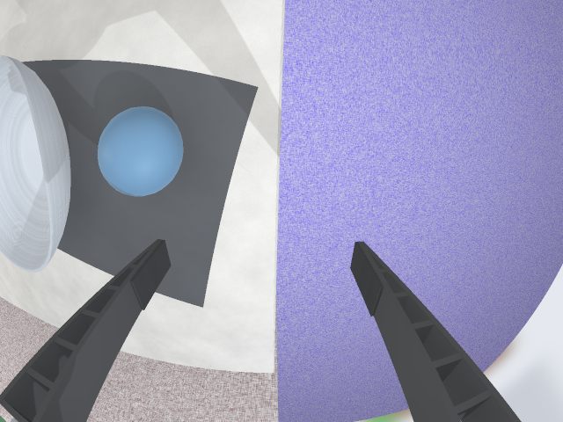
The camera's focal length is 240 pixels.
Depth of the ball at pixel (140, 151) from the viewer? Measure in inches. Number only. 4.1
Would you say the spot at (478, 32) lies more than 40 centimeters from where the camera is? Yes.
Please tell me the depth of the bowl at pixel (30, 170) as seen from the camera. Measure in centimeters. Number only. 14.8
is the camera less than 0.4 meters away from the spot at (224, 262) Yes.
